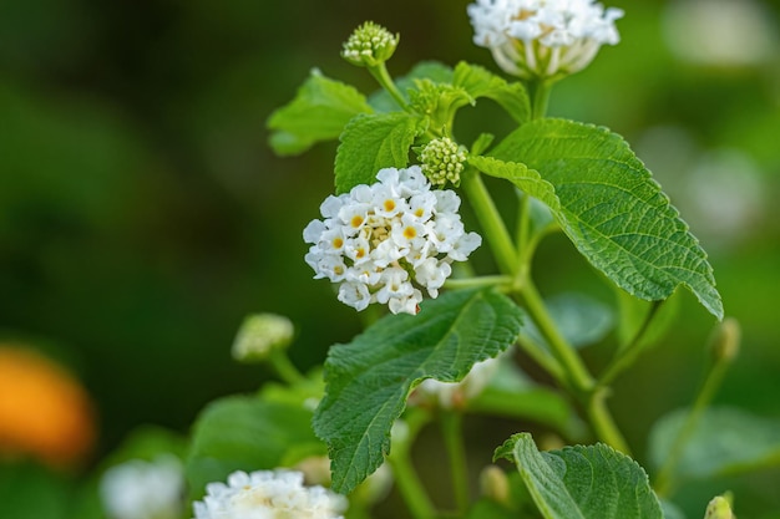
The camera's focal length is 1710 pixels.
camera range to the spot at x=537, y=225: 318 mm.
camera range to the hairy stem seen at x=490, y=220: 298 mm.
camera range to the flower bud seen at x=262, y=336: 346 mm.
